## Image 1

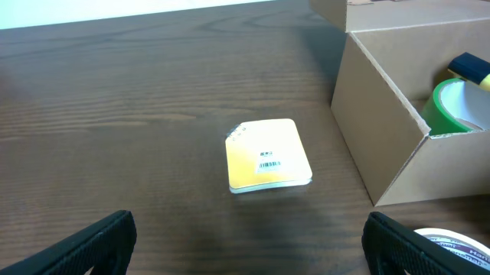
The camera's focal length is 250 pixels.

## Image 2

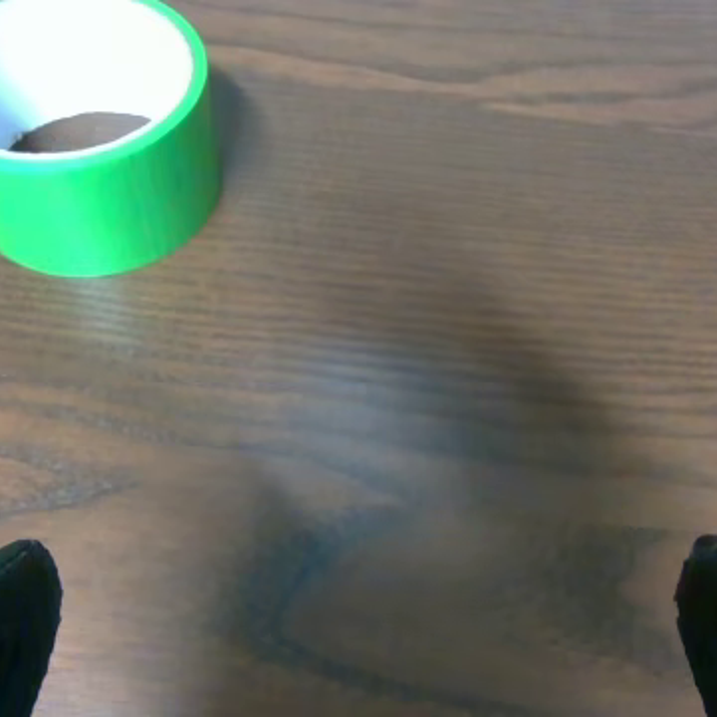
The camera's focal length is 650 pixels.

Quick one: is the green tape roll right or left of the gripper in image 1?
Right.
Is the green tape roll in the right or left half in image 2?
Left.
